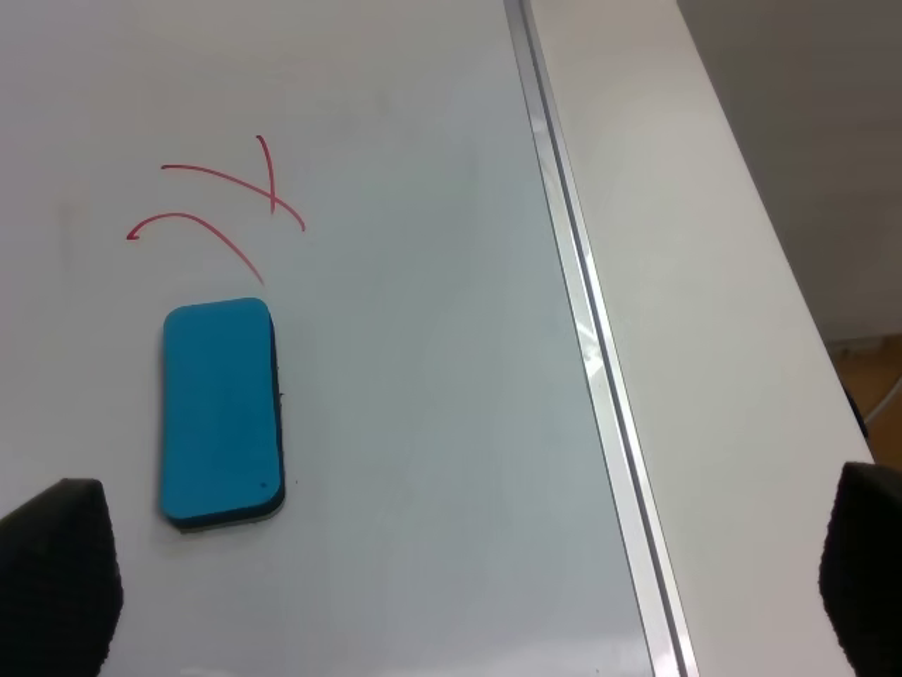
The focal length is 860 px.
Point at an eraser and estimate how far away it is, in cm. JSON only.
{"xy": [217, 415], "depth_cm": 39.7}
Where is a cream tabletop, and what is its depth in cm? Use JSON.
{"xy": [703, 281], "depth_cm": 48.7}
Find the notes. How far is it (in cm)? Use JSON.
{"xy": [236, 181], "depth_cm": 52.6}
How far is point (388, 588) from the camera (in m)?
0.369
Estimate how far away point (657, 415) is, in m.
0.429
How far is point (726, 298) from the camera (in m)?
0.479
